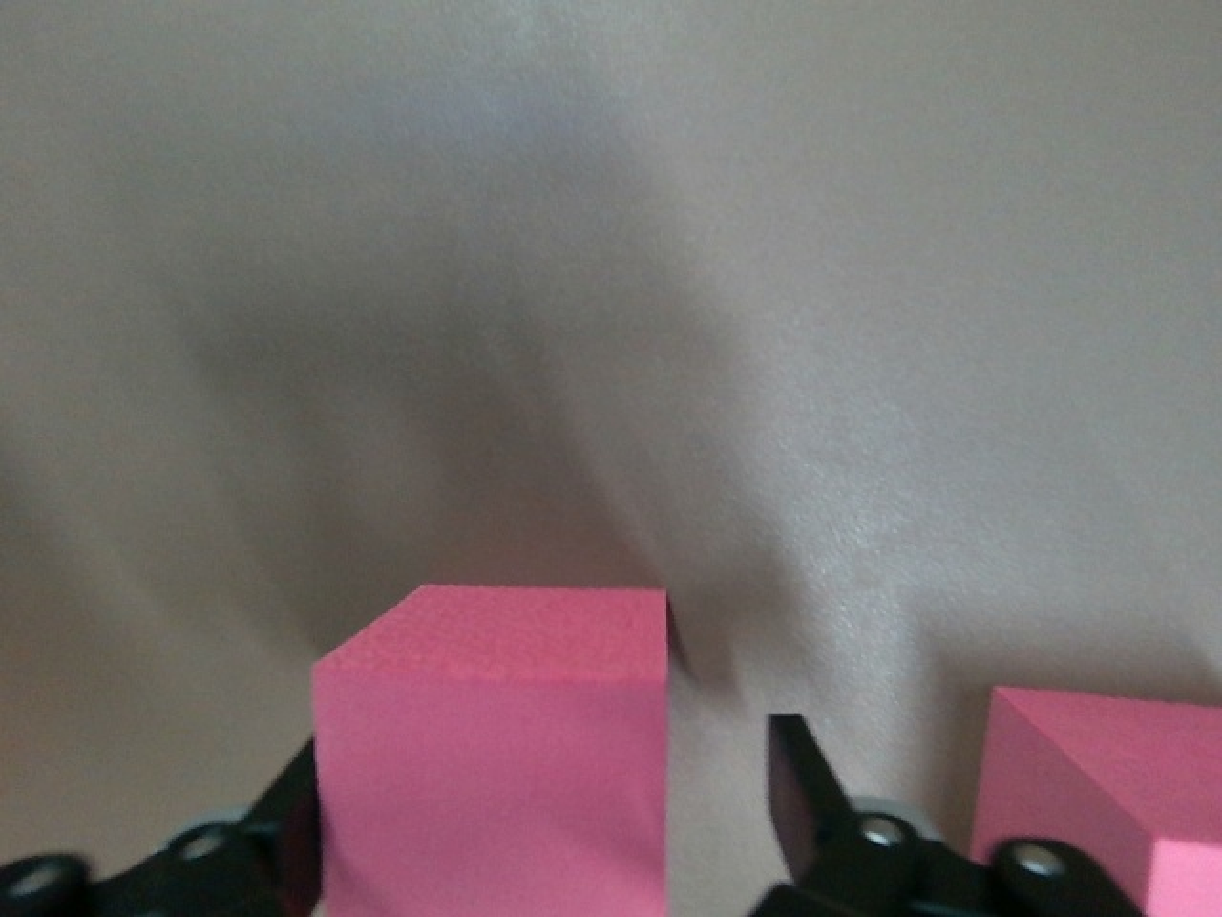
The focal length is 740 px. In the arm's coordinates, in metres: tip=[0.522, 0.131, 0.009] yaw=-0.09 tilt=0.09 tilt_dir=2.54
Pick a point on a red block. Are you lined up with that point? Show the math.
Red block: at (493, 757)
Where the gripper would land: (566, 730)
Offset right in the picture ~ -0.005 m
Offset up in the picture ~ 0.016 m, after correcting for the viewing angle (in raw pixels, the point is below the landing spot)
Picture right, in the arm's axes = (cos(yaw), sin(yaw)) = (cos(-0.09), sin(-0.09)) = (0.996, -0.090)
Picture up, in the arm's axes = (-sin(yaw), cos(yaw)) = (0.090, 0.996)
Move = offset right * picture right + offset up * picture up = -0.005 * (0.996, -0.090) + 0.016 * (0.090, 0.996) = (-0.004, 0.016) m
Target = tip + move = (0.522, 0.131) + (-0.004, 0.016) = (0.518, 0.147) m
Length of the move = sqrt((-0.004)**2 + 0.016**2) = 0.016 m
Lined up (within 0.02 m)? 0.016 < 0.02, so yes
